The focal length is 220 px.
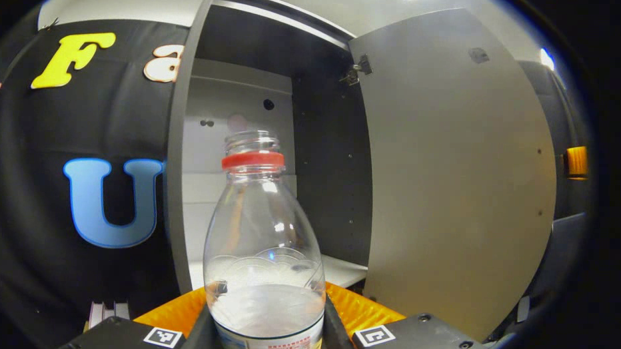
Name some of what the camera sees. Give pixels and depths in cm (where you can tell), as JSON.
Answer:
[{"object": "clear plastic bottle", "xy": [264, 260]}, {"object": "grey cabinet", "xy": [271, 89], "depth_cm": 61.8}]

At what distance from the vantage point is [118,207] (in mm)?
409

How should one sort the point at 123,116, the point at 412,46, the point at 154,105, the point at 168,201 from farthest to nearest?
the point at 154,105 → the point at 123,116 → the point at 412,46 → the point at 168,201

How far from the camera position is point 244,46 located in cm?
42.7

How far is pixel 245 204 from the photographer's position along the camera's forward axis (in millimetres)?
91

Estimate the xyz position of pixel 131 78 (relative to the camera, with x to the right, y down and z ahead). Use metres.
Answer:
(-0.568, -0.385, 0.454)

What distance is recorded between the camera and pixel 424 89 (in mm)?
322

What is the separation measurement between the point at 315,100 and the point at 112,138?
24.05 inches

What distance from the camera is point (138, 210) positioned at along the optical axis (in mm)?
451

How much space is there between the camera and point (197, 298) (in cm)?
9.4

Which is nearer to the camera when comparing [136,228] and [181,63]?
[181,63]

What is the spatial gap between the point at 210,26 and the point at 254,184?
45.1 cm

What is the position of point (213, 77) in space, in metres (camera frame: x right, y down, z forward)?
(-0.257, -0.318, 0.499)

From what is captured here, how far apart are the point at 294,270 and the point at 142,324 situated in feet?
0.263

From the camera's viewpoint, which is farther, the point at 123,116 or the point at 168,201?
the point at 123,116

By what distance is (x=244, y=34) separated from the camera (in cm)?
36.6

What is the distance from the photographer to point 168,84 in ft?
1.822

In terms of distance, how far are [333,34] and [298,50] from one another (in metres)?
0.107
